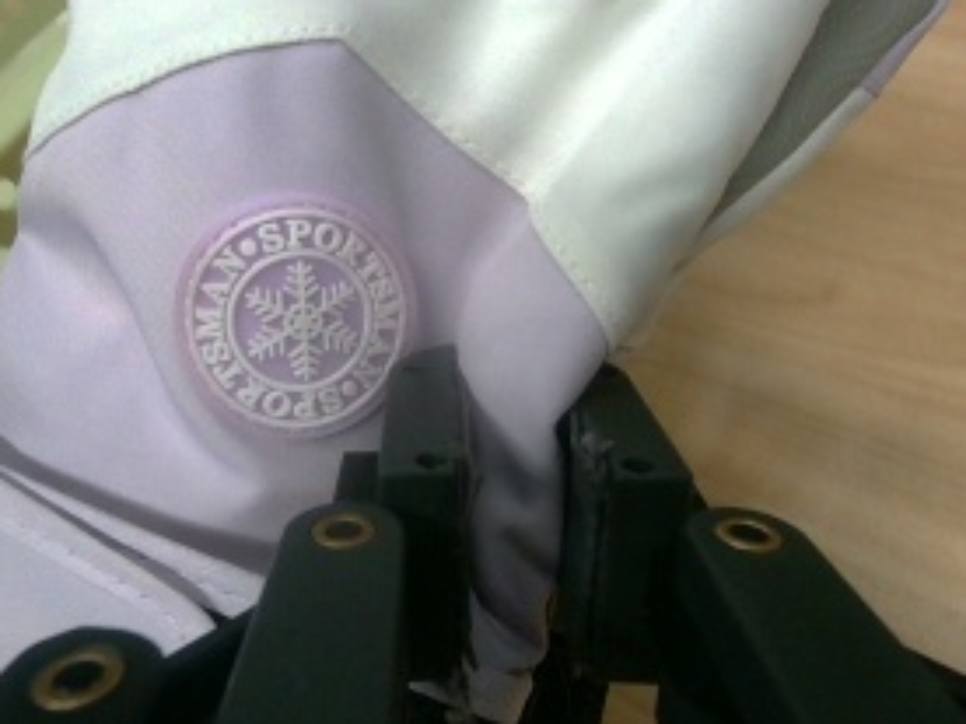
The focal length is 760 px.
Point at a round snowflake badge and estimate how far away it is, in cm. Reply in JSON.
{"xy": [299, 323], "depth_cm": 8.9}
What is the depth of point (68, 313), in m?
0.091
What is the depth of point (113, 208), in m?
0.087
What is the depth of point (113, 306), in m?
0.091
